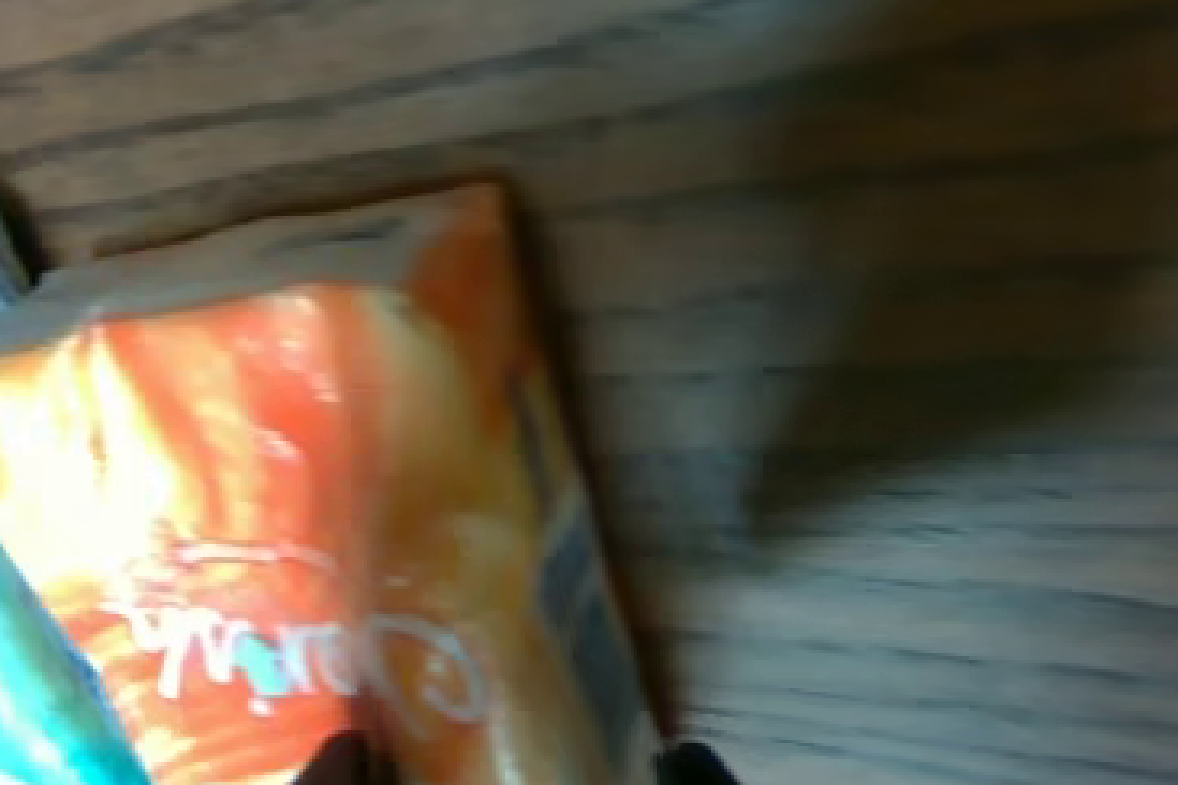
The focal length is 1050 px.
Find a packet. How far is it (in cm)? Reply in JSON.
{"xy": [246, 429], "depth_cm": 8.1}
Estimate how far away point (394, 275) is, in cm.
7.8
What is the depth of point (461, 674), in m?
0.088
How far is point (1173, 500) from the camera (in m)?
0.090
